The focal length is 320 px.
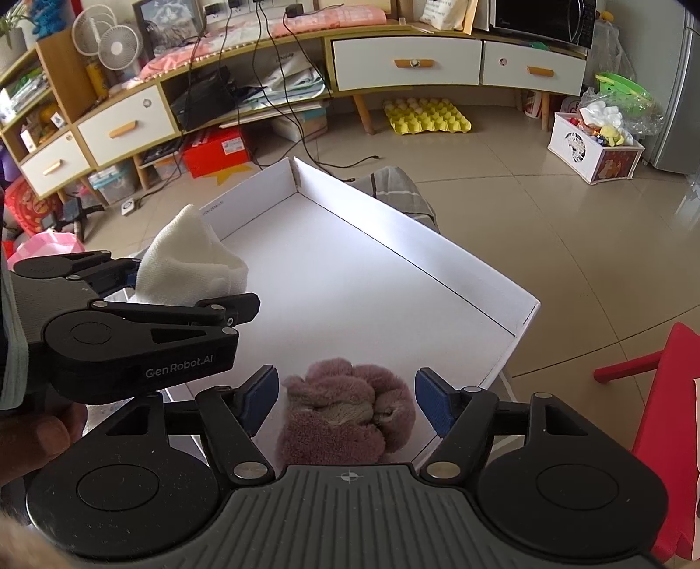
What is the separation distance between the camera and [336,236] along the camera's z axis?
315 millimetres

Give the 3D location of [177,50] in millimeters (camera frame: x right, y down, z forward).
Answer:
(-548, -790, 709)

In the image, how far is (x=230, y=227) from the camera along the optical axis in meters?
0.328

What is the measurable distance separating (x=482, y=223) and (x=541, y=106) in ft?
2.522

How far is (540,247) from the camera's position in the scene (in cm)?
67.8

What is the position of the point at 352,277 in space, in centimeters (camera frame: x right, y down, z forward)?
(0.3, -1.7, 28.2)

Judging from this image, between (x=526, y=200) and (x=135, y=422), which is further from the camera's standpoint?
(x=526, y=200)

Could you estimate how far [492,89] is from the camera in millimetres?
1085

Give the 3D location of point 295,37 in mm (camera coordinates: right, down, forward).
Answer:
(-150, -731, 695)

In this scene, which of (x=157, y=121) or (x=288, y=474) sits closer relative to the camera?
(x=288, y=474)

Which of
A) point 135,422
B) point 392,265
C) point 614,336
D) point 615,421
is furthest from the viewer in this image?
point 614,336

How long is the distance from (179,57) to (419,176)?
831mm

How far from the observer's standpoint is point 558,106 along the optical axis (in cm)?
101.4

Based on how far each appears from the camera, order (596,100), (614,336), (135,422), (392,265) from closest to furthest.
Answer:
1. (135,422)
2. (392,265)
3. (614,336)
4. (596,100)

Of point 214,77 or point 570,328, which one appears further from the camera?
point 214,77

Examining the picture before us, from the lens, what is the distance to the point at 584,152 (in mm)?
779

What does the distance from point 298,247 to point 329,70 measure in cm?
78.0

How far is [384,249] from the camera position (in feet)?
0.978

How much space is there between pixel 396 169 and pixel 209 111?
770mm

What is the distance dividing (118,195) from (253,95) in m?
0.657

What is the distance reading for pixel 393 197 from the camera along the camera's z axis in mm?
340

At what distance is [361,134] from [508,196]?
0.540 m

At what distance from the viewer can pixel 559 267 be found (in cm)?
63.8
